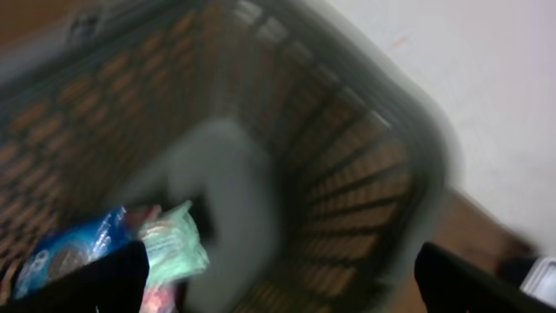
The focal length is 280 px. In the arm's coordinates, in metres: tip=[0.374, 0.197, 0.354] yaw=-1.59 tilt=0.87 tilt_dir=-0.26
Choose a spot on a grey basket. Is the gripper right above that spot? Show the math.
Grey basket: at (230, 59)
Going straight down, the gripper lands at: (213, 265)
Gap right in the picture ≈ -0.011 m, ignoring height (the point only appears right of the landing spot because of the viewpoint)
Gap up in the picture ≈ 0.244 m
Picture right, in the arm's axes = (cos(yaw), sin(yaw)) = (cos(-1.59), sin(-1.59)) = (-0.019, -1.000)
Picture up, in the arm's axes = (-sin(yaw), cos(yaw)) = (1.000, -0.019)
Move = gap right × picture right + gap up × picture up = -0.011 × (-0.019, -1.000) + 0.244 × (1.000, -0.019) = (0.244, 0.006) m
New position = tip + move = (0.374, 0.197) + (0.244, 0.006) = (0.618, 0.203) m
Distance to move = √(0.244² + 0.006²) = 0.244 m
Lined up (within 0.02 m)? 0.244 ≥ 0.02, so no
